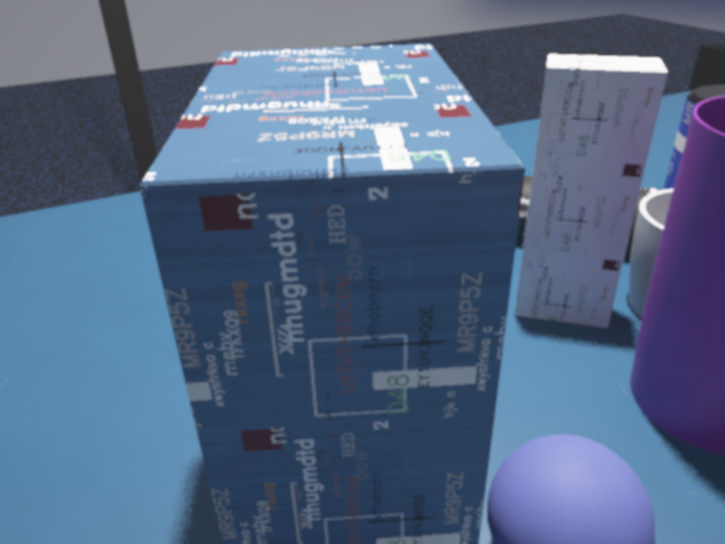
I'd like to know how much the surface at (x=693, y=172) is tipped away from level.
Approximately 90°
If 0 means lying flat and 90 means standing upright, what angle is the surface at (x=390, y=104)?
Approximately 0°
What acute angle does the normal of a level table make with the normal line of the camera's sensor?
Approximately 58°
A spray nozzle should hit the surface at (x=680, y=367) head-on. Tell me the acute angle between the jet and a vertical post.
Approximately 88°
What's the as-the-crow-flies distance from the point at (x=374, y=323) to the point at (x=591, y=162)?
Approximately 253 millimetres
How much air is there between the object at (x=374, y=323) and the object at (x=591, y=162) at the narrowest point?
Approximately 107 millimetres
